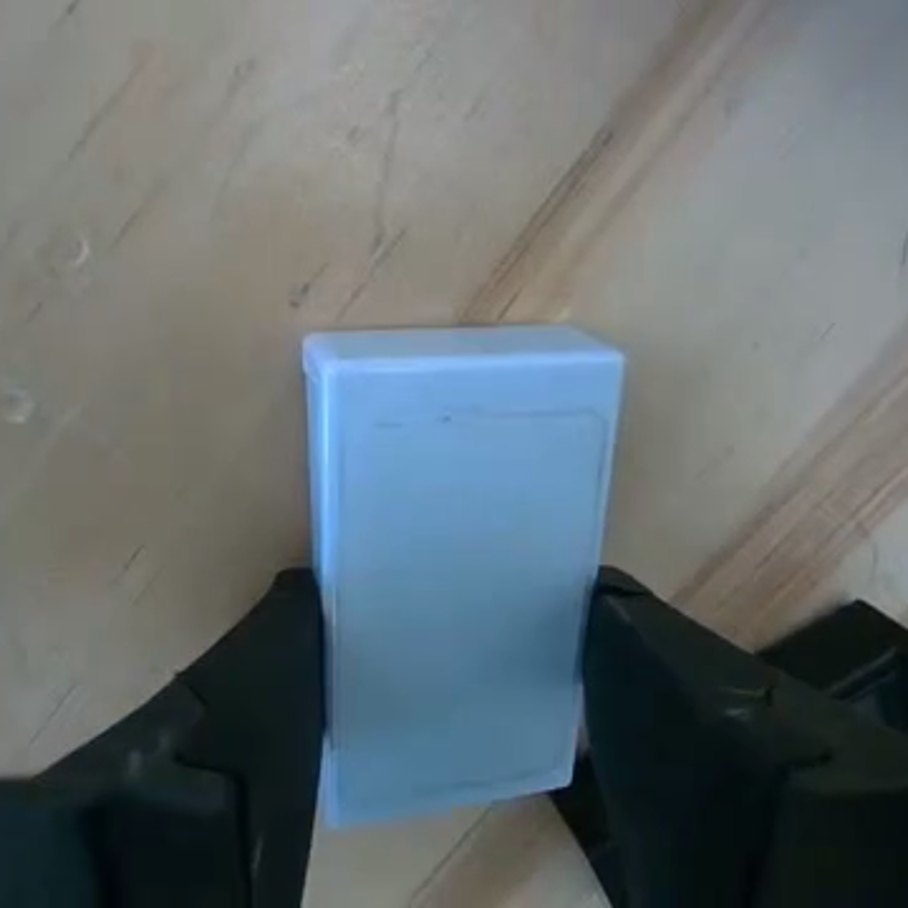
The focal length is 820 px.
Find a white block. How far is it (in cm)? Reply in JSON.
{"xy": [462, 414], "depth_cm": 8.5}
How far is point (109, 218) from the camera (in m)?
0.085
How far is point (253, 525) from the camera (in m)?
0.103
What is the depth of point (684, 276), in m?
0.105
